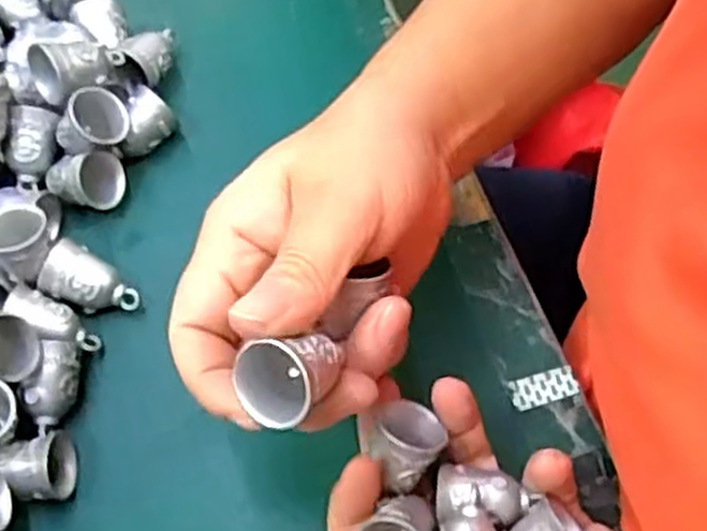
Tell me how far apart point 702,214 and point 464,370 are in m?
0.133

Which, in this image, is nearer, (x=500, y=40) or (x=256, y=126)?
(x=500, y=40)

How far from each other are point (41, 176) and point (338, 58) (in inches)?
6.08

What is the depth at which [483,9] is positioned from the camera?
30.4cm

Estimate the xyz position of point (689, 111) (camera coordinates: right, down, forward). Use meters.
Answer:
(0.097, -0.045, 0.239)

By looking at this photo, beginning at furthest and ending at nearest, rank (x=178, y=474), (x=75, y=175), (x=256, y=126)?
(x=256, y=126) → (x=75, y=175) → (x=178, y=474)

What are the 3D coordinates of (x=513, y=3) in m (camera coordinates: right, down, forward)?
(0.058, -0.094, 0.303)

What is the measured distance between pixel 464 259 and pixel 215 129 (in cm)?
13.6

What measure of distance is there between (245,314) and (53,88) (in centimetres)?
19.6

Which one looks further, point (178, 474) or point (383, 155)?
point (178, 474)

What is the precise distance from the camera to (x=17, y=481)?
1.000ft

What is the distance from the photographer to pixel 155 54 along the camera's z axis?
1.302 feet

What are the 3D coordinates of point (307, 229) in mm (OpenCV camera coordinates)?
(-13, -11, 248)

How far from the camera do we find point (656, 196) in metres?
0.251

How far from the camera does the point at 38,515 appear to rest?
0.313 m

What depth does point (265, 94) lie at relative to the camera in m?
0.420

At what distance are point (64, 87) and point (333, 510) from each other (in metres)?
0.212

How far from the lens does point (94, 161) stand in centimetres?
36.8

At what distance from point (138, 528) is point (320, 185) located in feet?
0.507

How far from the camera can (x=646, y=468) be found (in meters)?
0.242

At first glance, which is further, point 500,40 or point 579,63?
point 579,63

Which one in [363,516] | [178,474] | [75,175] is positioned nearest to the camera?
[363,516]

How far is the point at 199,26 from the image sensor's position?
1.426ft
